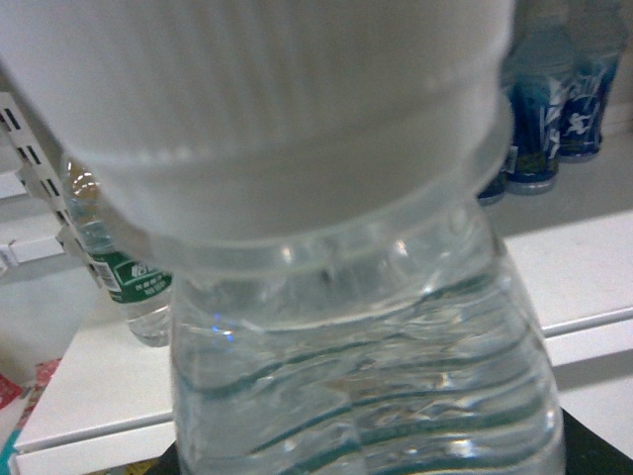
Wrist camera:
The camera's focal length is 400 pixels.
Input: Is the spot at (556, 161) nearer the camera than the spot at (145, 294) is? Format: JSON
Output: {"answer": false}
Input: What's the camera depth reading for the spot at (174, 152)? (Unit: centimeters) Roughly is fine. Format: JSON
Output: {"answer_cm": 23}
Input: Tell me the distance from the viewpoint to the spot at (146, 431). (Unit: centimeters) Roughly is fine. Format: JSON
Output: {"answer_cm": 32}
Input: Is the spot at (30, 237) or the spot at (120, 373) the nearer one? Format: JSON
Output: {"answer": "spot at (120, 373)"}
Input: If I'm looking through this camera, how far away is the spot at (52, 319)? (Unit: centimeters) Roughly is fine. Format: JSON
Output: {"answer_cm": 67}
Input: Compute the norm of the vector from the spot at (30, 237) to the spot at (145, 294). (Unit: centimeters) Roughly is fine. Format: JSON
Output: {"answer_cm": 36}
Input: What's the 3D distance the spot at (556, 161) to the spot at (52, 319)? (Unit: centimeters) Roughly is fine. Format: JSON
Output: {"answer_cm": 81}
